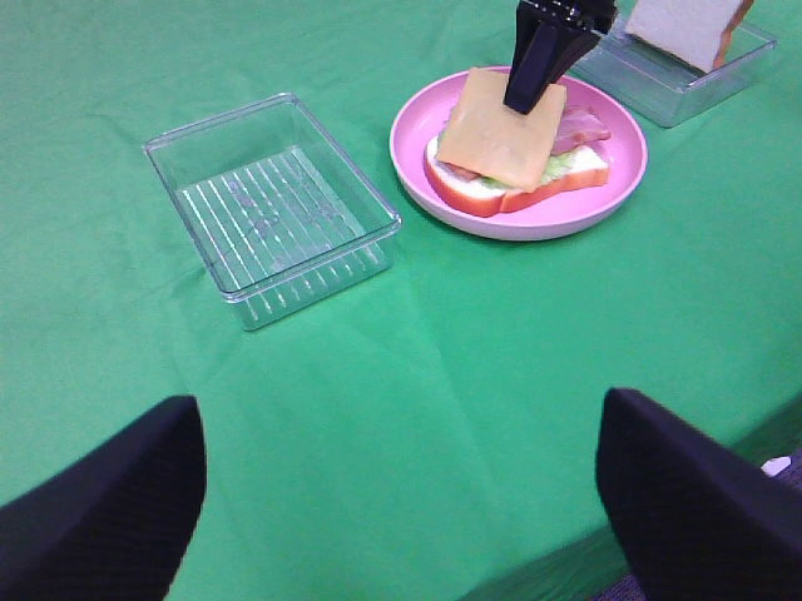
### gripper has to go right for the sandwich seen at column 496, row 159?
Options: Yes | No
Yes

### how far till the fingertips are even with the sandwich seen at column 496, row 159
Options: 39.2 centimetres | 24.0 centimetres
39.2 centimetres

